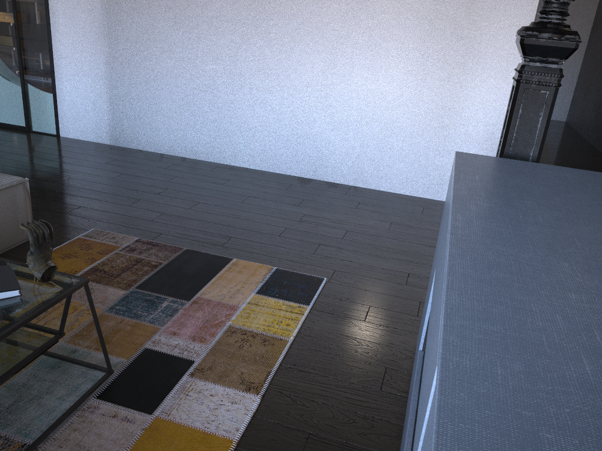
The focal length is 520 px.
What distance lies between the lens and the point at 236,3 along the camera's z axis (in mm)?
4085

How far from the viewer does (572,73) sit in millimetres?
8721

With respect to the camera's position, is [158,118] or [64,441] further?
[158,118]

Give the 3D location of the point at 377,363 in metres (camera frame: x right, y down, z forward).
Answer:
(0.30, 0.54, 2.08)

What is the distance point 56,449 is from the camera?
1.53 meters

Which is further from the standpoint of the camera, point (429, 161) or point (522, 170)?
point (429, 161)

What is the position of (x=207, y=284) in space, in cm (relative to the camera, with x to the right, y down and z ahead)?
(-45, 27, 253)

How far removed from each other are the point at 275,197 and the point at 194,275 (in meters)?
1.38

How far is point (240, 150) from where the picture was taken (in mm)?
4501

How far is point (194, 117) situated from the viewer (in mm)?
4519

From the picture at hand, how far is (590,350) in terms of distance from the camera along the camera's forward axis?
2.46ft

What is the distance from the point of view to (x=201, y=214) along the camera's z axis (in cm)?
342

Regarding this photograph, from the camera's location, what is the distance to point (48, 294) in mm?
1574

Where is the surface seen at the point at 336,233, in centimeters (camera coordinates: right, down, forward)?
(23, 3, 332)

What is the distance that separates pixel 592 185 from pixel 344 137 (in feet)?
8.85

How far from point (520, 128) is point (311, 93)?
7.79 feet

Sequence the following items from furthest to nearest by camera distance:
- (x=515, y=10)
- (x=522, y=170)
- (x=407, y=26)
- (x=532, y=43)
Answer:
1. (x=407, y=26)
2. (x=515, y=10)
3. (x=532, y=43)
4. (x=522, y=170)

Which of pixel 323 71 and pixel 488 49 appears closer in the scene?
pixel 488 49

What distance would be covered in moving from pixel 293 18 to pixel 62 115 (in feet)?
7.92

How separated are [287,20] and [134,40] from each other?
137cm

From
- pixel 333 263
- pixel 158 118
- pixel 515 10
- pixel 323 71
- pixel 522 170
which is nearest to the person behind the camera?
pixel 522 170

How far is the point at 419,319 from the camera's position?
2.42 meters

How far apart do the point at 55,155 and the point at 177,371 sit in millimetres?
3156
